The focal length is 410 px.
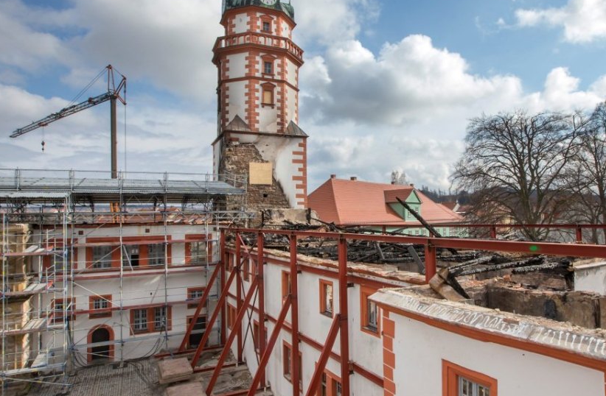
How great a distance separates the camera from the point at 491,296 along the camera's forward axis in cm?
673

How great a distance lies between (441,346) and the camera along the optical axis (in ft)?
15.6

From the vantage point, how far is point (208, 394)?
15.0 meters

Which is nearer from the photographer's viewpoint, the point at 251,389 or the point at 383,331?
the point at 383,331

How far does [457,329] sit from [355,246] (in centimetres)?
996

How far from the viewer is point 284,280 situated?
13.8 m

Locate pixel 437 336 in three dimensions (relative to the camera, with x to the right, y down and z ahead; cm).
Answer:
(162, 165, 481)

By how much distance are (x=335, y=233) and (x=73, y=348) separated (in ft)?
56.0

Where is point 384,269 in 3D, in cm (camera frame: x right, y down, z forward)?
(197, 170, 970)

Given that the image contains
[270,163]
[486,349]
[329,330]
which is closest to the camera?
[486,349]

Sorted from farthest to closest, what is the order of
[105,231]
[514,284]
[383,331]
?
1. [105,231]
2. [514,284]
3. [383,331]

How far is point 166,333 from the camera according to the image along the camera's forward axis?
21.6m

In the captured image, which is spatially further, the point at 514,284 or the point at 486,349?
the point at 514,284

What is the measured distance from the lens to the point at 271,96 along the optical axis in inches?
1022

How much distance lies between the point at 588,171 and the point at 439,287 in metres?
22.8

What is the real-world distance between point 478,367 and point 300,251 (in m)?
10.9

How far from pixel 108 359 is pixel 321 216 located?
2035 centimetres

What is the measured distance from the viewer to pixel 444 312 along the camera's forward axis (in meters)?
4.54

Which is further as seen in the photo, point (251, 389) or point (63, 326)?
point (63, 326)

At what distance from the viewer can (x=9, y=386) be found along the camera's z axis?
713 inches

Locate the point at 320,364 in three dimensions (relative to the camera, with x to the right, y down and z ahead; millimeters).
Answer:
(443, 3926, 9731)

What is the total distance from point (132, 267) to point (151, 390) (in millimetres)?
6431

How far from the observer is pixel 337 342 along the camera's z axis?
10.6 meters
